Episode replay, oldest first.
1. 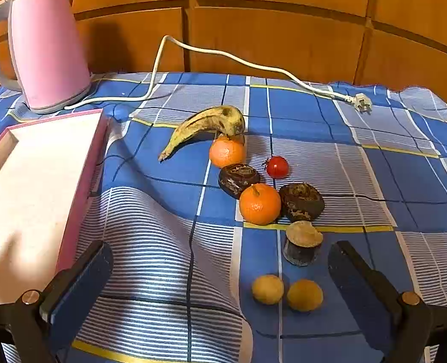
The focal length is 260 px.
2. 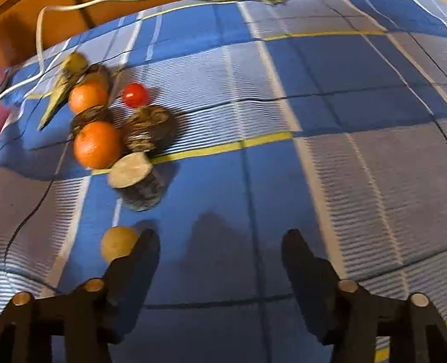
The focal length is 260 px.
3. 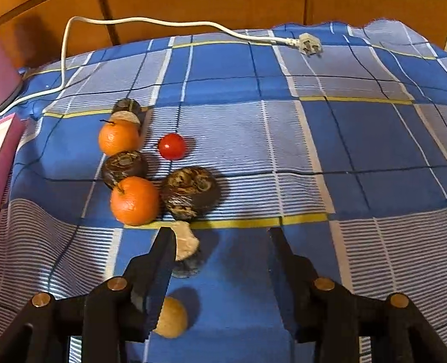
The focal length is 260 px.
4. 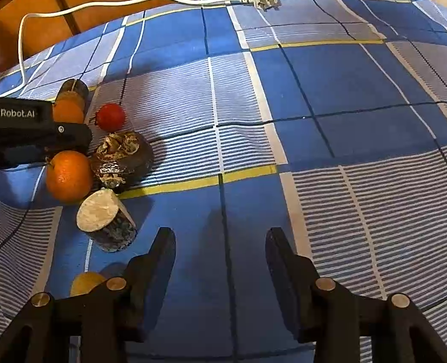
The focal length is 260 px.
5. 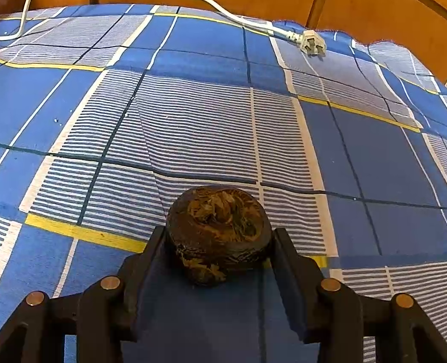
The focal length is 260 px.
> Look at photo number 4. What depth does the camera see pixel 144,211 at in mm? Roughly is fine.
about 167 millimeters
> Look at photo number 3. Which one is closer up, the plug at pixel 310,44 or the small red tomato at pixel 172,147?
the small red tomato
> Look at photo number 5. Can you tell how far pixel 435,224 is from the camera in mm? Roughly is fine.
about 159 millimeters
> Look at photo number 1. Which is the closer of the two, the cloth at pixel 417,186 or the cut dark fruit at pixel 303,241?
the cut dark fruit
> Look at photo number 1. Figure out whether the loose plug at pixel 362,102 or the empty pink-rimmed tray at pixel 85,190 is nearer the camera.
the empty pink-rimmed tray
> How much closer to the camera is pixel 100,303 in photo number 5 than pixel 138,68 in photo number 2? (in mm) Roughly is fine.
214 millimeters
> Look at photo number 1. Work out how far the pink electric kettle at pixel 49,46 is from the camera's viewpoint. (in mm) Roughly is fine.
about 331 millimeters
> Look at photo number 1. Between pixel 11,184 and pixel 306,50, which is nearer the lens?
pixel 11,184
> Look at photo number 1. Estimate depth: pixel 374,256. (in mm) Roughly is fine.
about 215 millimeters
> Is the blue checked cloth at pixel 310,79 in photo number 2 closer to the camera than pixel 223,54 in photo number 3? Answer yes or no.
yes
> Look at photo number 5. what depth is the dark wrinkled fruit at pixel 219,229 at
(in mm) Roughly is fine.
about 104 millimeters
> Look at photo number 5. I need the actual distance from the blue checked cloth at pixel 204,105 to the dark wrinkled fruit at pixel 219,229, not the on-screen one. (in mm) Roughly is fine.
about 119 millimeters
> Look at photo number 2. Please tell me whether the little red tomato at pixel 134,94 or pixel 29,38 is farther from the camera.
pixel 29,38
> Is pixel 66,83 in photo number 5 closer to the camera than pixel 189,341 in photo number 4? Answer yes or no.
no
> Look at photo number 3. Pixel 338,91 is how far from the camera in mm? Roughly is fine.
about 292 millimeters
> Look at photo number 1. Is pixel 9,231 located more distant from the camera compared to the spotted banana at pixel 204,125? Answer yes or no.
no
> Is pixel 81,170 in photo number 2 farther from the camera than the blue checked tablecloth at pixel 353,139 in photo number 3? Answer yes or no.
no
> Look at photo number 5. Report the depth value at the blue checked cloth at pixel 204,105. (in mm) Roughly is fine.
about 194 millimeters
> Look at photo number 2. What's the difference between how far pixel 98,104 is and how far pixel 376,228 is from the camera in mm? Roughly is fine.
about 91 millimeters
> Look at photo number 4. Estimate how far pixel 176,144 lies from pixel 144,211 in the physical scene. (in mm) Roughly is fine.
about 58 millimeters
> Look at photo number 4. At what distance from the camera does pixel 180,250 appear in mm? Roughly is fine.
about 148 millimeters
